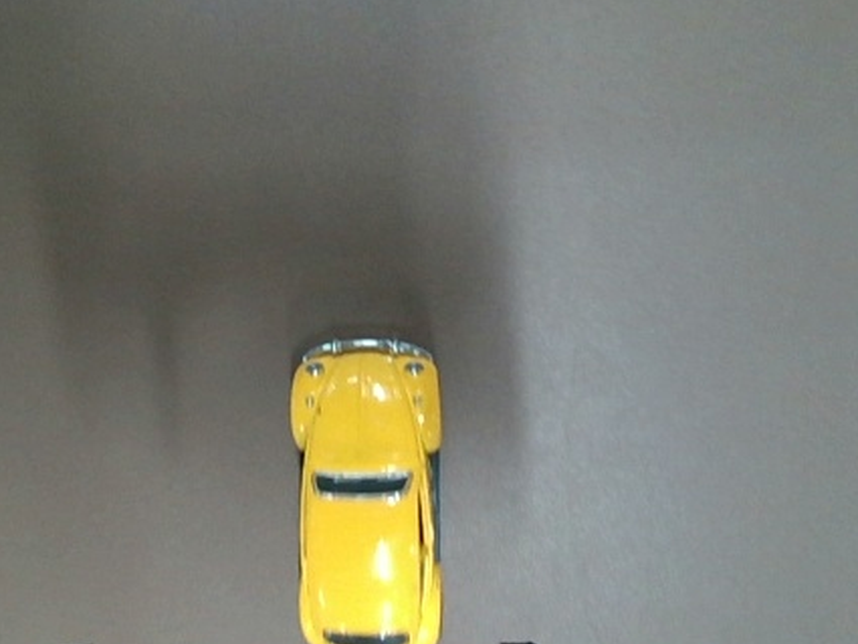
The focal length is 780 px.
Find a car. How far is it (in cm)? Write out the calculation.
Location: (366, 507)
Edge pixels: (299, 508), (435, 508)
Size in pixels = 435 - 299 = 136 px
True size ≈ 4.0 cm
Distance = focal length * true size / size in pixels = 780 * 4.0 / 136 = 22.9 cm
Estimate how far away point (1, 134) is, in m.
0.260
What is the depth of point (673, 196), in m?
0.238
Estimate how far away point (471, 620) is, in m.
0.262
